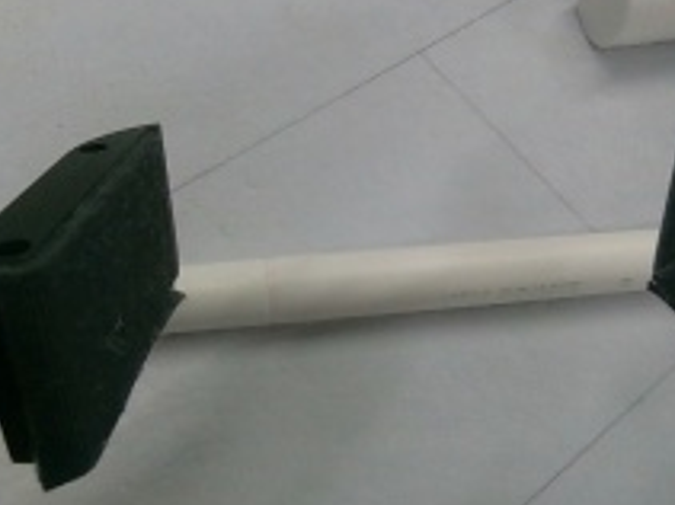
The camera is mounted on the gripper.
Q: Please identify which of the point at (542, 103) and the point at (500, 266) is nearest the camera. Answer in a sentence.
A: I'd say the point at (500, 266).
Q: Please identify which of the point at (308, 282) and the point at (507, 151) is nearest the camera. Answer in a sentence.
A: I'd say the point at (308, 282).
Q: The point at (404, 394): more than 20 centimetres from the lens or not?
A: Nope
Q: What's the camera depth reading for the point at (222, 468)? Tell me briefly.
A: 12.8 centimetres or so.
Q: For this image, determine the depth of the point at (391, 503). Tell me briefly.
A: About 12.6 centimetres from the camera.
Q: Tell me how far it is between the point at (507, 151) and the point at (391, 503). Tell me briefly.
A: 8.2 centimetres
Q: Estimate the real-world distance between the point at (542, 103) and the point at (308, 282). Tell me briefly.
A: roughly 7.6 centimetres
